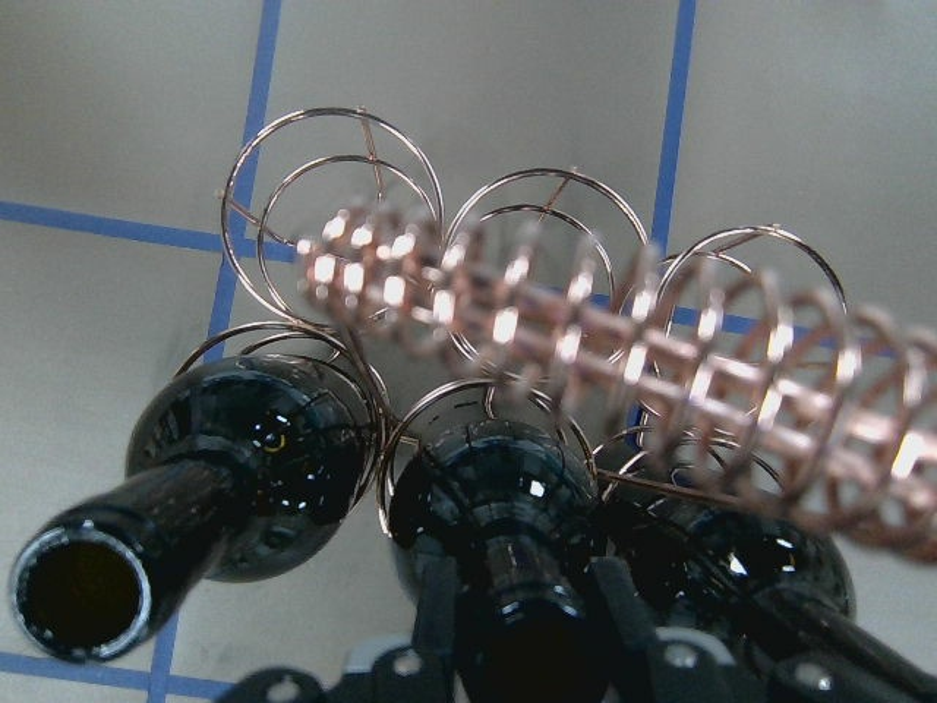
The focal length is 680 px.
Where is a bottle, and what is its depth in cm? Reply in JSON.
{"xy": [249, 450], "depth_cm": 18.6}
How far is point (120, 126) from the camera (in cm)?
37.1
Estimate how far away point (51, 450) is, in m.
0.362
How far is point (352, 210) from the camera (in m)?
0.369
